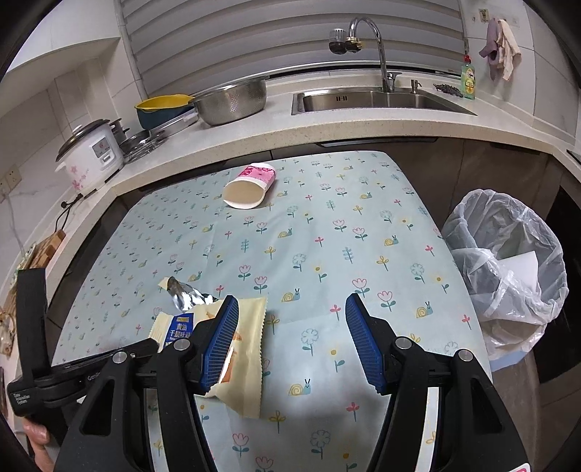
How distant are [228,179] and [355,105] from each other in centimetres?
67.0

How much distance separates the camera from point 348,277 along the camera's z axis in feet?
0.766

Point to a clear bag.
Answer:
(508, 269)

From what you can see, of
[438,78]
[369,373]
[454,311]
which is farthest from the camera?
[438,78]

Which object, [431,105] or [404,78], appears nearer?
[431,105]

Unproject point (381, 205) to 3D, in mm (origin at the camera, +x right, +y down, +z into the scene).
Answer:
(129, -55, 303)

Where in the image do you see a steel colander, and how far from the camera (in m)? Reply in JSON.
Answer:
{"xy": [232, 102], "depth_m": 0.541}

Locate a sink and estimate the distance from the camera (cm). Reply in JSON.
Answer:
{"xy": [374, 102], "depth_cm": 75.1}

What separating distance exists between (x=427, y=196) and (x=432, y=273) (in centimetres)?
43.9

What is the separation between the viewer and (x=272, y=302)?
232mm

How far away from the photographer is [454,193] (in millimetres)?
527

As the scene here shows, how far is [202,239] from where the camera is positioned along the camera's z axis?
332 millimetres

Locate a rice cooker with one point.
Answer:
(91, 153)

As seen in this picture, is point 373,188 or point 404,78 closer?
point 373,188

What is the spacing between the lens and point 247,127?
50.4 centimetres

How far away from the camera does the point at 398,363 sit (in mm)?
67

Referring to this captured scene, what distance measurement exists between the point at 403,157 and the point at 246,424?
1.893 ft

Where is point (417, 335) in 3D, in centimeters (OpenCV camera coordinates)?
(11.5, 8.4, 17.1)

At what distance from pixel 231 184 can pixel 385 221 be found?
237 mm

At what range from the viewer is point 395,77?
65.2 cm

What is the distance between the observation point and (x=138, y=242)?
383 millimetres
